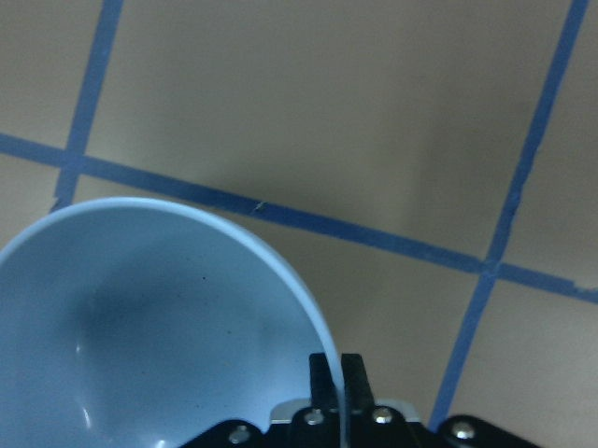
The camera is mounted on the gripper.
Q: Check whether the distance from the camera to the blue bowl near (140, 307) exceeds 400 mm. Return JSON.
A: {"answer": false}
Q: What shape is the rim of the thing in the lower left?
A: Round and curved
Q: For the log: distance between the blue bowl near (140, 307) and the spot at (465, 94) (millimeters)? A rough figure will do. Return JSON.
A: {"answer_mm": 201}
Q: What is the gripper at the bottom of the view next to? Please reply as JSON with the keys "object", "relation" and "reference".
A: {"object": "gripper", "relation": "next to", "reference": "light blue bowl"}
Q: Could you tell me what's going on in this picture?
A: A light blue, bowl-like container fills the lower left of the view, with a black and silver gripper at its edge. Behind it is a beige tiled surface crossed by dark blue lines.
